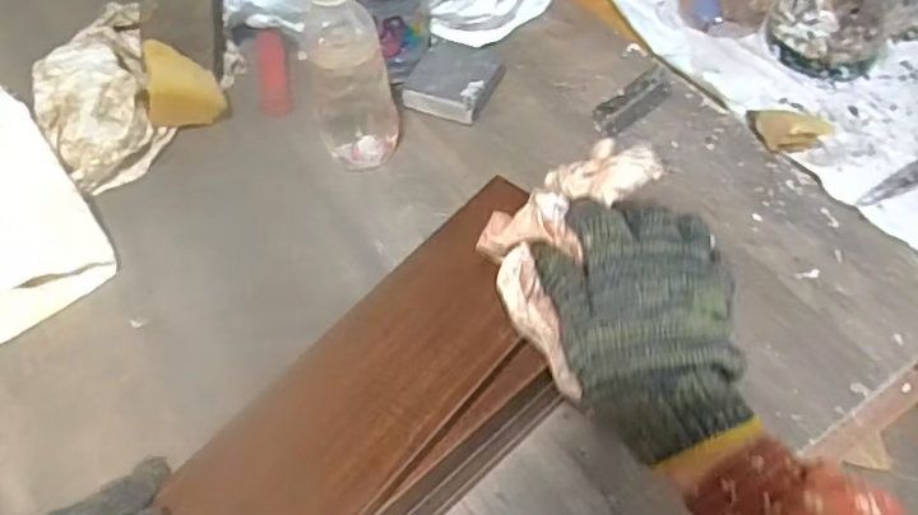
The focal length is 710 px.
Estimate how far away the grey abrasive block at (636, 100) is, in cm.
63.1
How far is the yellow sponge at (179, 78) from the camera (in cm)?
60.8
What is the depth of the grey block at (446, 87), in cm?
63.3
